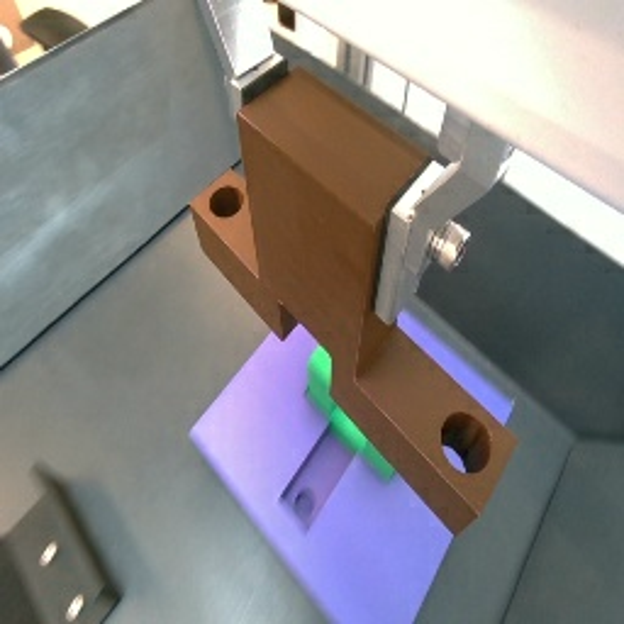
measured depth of the surface at (400, 600) (meters)	0.311
3D dist the surface at (400, 600) to the surface at (201, 162) (meters)	0.499
the surface at (486, 57)-the surface at (201, 162) closer to camera	surface at (486, 57)
the surface at (227, 413) depth estimate (meters)	0.378
point-to-point distance the surface at (208, 118)–the surface at (488, 286) (meters)	0.436
larger camera distance the surface at (213, 474) or the surface at (208, 118)	surface at (208, 118)
the surface at (488, 286) observed depth (meters)	0.432
